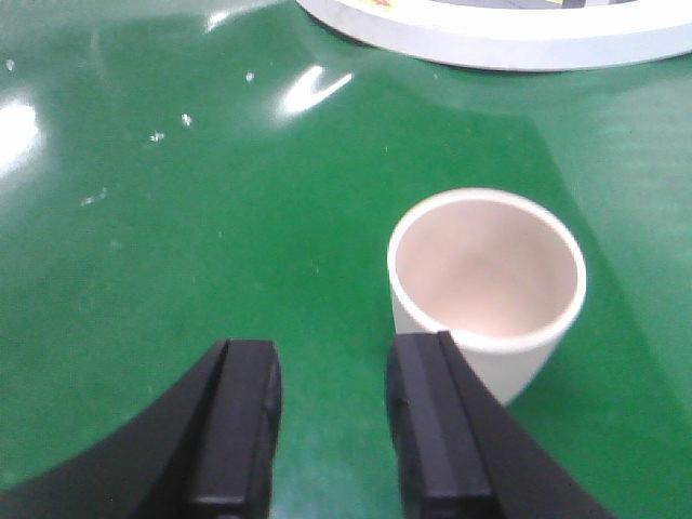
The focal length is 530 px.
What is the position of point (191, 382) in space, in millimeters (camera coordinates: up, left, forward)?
(-26, 25, 94)

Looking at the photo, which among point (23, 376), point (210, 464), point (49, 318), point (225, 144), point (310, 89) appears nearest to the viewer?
point (210, 464)

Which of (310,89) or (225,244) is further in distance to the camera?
(310,89)

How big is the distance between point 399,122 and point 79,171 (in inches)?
10.33

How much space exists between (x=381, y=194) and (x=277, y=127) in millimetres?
119

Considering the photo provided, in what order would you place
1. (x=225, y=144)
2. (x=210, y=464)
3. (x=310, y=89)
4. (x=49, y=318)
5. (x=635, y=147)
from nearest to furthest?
(x=210, y=464) → (x=49, y=318) → (x=635, y=147) → (x=225, y=144) → (x=310, y=89)

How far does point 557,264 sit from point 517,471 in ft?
0.56

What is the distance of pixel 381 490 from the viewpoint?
0.860 ft

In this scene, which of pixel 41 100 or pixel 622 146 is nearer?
pixel 622 146

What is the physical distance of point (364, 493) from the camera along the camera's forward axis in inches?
10.30

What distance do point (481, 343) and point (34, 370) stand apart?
0.26m

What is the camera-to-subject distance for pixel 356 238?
1.198ft

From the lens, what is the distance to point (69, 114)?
0.49 meters

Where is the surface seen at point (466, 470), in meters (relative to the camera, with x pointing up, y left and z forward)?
(-0.033, -0.018, 0.075)

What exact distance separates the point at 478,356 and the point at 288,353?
140 millimetres

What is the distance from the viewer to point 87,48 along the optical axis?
562 mm

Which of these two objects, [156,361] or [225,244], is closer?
[156,361]

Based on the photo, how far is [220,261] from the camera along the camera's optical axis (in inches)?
14.26

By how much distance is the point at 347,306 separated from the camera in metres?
0.33

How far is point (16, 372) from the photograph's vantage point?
318mm

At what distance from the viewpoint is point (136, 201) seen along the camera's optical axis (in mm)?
407

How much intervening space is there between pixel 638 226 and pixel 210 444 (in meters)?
0.34

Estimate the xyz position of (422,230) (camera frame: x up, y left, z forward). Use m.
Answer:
(0.001, -0.040, 0.248)
